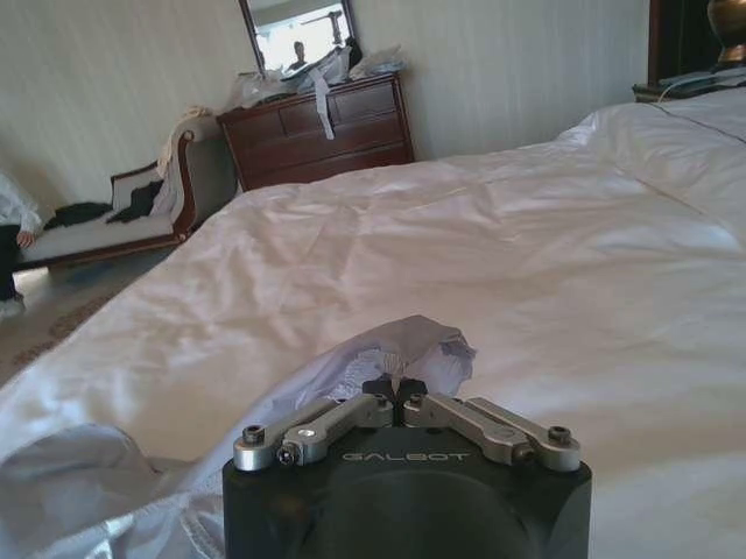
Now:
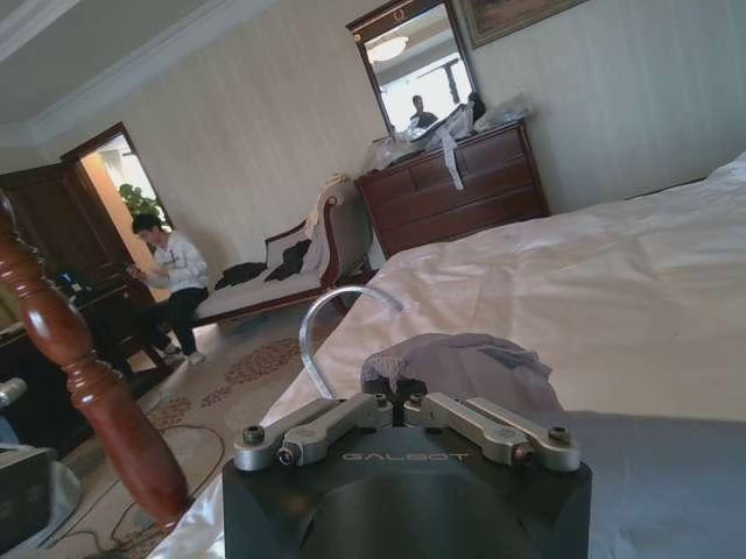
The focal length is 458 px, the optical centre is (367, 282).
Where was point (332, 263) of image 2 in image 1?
[187, 207]
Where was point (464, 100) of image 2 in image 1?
[341, 44]
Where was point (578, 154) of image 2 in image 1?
[449, 118]
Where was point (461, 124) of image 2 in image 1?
[335, 68]
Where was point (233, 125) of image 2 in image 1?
[69, 31]
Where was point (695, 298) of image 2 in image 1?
[528, 238]
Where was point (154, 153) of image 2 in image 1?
out of view
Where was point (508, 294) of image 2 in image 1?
[352, 231]
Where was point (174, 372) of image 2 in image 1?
out of view
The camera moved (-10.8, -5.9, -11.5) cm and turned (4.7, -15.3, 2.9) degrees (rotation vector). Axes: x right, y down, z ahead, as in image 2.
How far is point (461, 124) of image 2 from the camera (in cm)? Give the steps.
Same point in image 1: (335, 68)
Lens distortion: small
Without the rotation = (335, 68) rotated by (-4.7, 15.3, -2.9) degrees = (448, 108)
Disparity in y = 108 - 124 = -16 px
Pixels from centre = 108 - 282 = -174 px
Depth = (focal length * move down - pixels from centre * move ahead) / disparity = (458 * (-5.9) - (-174) * (-11.5)) / (-16) = (-2702.2 - 2001) / (-16) = -4703.2 / (-16) = 293.9 cm
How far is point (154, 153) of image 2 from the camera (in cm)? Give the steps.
Same point in image 1: out of view, so can't triangulate
Depth: about 427.7 cm
